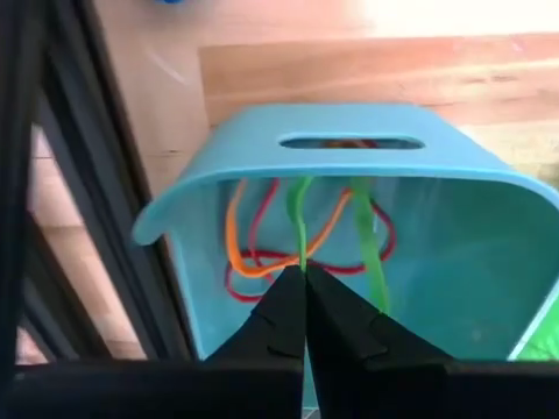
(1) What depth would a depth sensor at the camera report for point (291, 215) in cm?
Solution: 15.3 cm
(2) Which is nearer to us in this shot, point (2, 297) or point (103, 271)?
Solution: Point (2, 297)
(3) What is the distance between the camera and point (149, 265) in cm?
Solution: 15.3 cm
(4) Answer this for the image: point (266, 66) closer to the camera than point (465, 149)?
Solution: No
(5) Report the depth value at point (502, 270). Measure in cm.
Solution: 11.1 cm
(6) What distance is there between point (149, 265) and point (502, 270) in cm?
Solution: 12.6 cm
